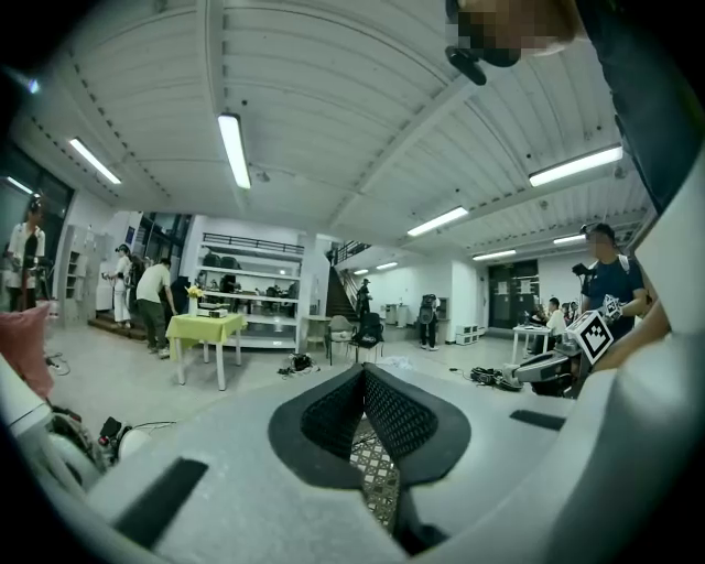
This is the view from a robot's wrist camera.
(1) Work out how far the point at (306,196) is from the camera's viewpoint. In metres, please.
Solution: 2.71 m
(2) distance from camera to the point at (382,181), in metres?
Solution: 2.22 m
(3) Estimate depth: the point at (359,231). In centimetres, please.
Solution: 402 cm
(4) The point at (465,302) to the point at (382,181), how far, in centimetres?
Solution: 413 cm
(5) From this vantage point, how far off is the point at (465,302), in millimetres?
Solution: 4416 mm
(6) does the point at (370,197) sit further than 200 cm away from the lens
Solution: yes
